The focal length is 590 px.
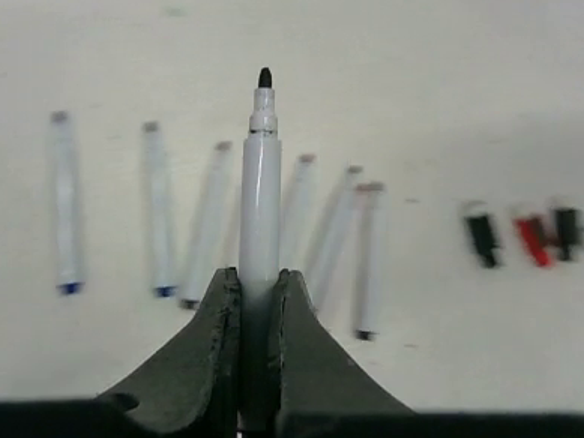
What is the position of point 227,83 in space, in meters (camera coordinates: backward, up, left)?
(-0.319, 0.075, 0.035)

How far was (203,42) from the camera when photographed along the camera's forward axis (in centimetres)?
31.7

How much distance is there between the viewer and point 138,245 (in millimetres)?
297

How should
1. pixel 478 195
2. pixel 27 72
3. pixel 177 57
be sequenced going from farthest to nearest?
pixel 478 195 > pixel 177 57 > pixel 27 72

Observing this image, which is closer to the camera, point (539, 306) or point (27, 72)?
point (27, 72)

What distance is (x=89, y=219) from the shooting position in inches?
11.47

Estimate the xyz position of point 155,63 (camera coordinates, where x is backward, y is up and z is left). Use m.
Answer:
(-0.308, 0.083, 0.073)

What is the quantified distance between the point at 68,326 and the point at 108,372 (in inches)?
1.17

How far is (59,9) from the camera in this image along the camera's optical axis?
0.970 ft

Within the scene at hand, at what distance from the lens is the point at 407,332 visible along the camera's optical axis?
0.34 meters

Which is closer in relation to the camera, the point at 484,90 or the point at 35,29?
the point at 35,29

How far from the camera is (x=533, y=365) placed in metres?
0.36

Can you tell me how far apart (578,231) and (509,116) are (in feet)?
0.29

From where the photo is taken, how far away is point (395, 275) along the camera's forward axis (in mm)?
338

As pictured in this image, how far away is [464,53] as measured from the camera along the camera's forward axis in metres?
0.37

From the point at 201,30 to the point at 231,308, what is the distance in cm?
23.7

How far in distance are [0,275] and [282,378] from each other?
23.7cm

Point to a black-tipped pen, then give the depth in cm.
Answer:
[260,183], 13.7 cm
